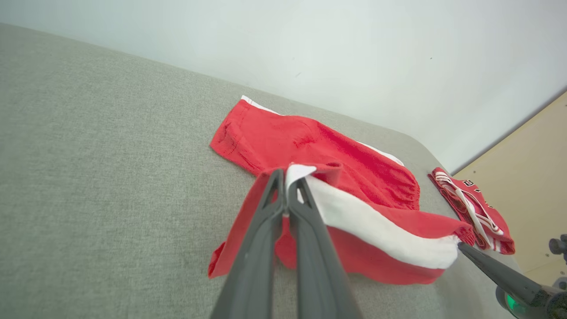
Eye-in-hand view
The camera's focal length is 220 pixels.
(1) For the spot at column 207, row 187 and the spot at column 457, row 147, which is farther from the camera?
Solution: spot at column 457, row 147
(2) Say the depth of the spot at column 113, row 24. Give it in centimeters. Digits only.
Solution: 40.1
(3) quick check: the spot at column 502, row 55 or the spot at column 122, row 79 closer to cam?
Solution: spot at column 122, row 79
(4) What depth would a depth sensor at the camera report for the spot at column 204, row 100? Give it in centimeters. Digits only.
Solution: 29.8
